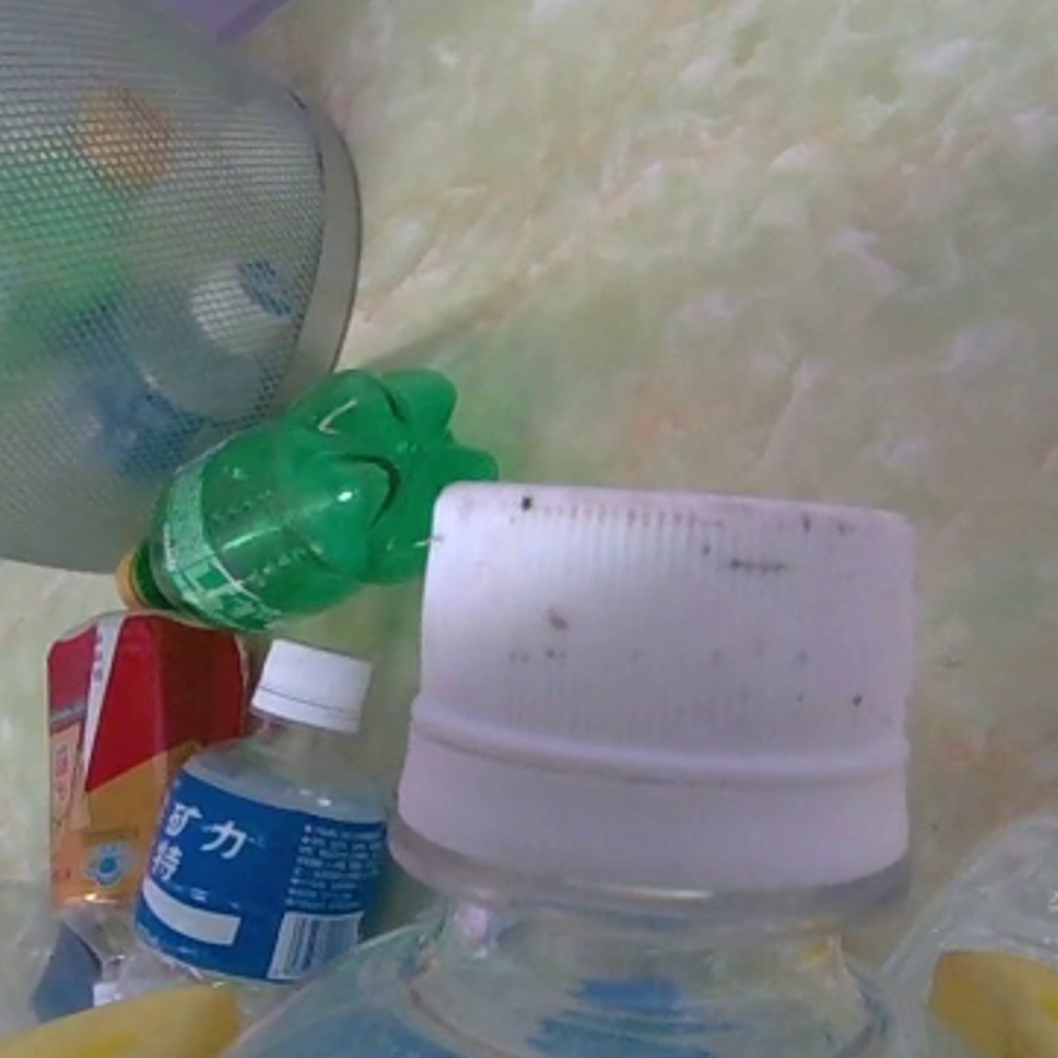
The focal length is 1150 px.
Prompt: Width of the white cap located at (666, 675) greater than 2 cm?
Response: yep

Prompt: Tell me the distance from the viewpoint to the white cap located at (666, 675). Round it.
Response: 8 cm

